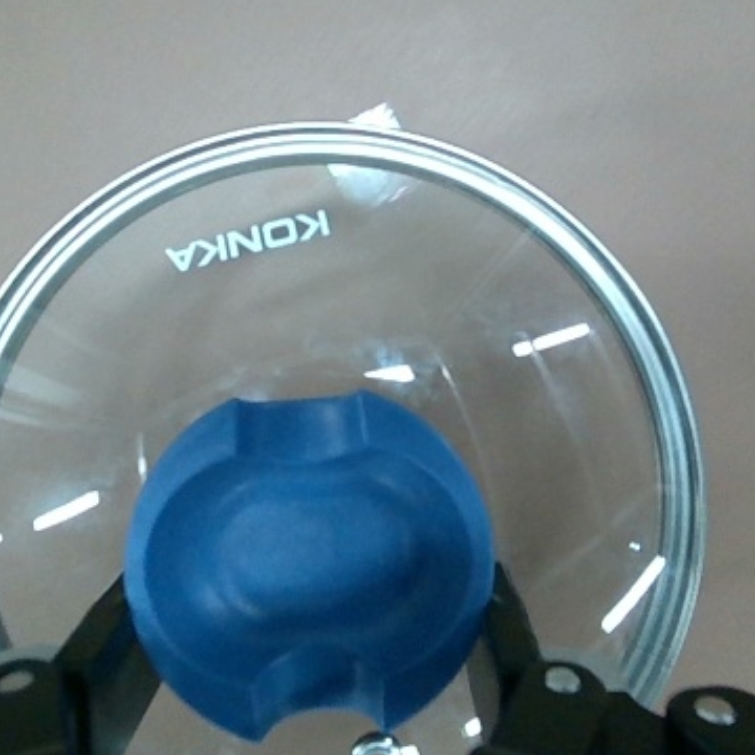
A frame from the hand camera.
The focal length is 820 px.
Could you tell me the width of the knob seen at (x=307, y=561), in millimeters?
62 mm
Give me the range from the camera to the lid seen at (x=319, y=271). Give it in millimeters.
286 mm
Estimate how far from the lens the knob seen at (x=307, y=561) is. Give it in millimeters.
140 mm
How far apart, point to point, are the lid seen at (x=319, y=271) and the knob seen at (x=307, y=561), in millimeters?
156 mm
